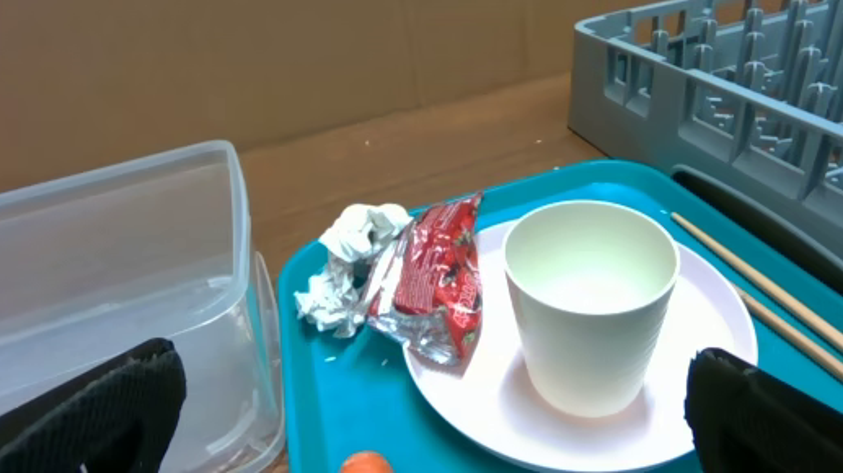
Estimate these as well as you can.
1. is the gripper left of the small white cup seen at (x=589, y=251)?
yes
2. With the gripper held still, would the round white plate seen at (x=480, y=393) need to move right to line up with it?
no
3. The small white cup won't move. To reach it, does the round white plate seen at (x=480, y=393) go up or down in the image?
up
